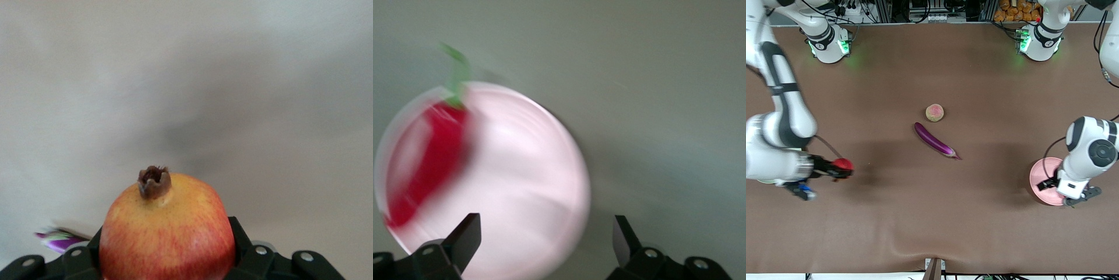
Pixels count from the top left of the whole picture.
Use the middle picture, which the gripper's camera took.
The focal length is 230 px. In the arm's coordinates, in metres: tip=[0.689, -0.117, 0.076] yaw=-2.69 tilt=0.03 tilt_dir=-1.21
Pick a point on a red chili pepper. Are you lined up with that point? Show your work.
Red chili pepper: at (428, 158)
Where the gripper would land: (551, 199)
Offset right in the image ≈ -0.110 m
Offset up in the image ≈ 0.048 m
Image right, in the arm's axes = (cos(yaw), sin(yaw)) = (cos(-2.69), sin(-2.69)) = (-0.900, -0.436)
Image up, in the arm's axes = (-sin(yaw), cos(yaw)) = (0.436, -0.900)
Move = offset right × image right + offset up × image up = -0.110 × (-0.900, -0.436) + 0.048 × (0.436, -0.900) = (0.120, 0.005) m
Target = tip + move = (0.689, -0.117) + (0.120, 0.005) = (0.809, -0.112) m
Length of the move = √(0.120² + 0.005²) = 0.120 m
Lined up (within 0.02 m)? 0.120 ≥ 0.02, so no
